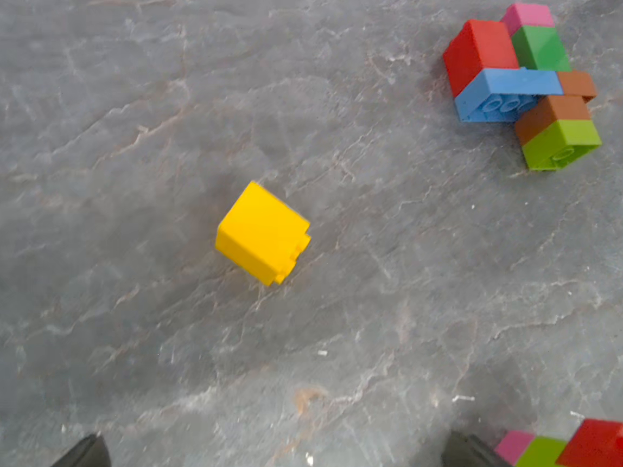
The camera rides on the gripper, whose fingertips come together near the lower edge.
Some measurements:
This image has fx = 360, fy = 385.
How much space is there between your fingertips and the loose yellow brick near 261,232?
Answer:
112 mm
